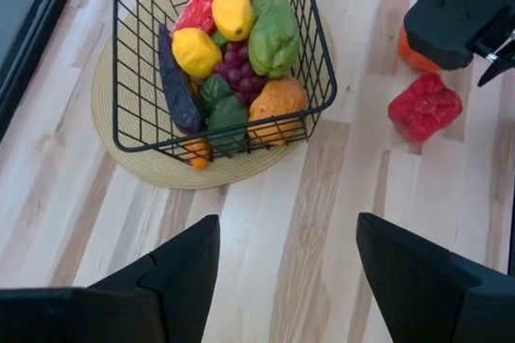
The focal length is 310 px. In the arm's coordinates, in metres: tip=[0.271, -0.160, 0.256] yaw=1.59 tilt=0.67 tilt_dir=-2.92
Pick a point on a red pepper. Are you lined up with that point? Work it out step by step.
Red pepper: at (424, 109)
Spot straight below the gripper: (305, 257)
Offset right in the image ~ 0.131 m
Offset up in the image ~ 0.145 m
Image right, in the arm's axes = (cos(yaw), sin(yaw)) = (cos(1.59), sin(1.59)) = (-0.019, 1.000)
Image up, in the arm's axes = (-sin(yaw), cos(yaw)) = (-1.000, -0.019)
Move = offset right * image right + offset up * image up = 0.131 * (-0.019, 1.000) + 0.145 * (-1.000, -0.019) = (-0.147, 0.128) m
Target = tip + move = (0.271, -0.160) + (-0.147, 0.128) = (0.124, -0.032) m
Distance to move = sqrt((-0.147)**2 + 0.128**2) = 0.195 m
Lined up (within 0.02 m)? 0.195 >= 0.02, so no
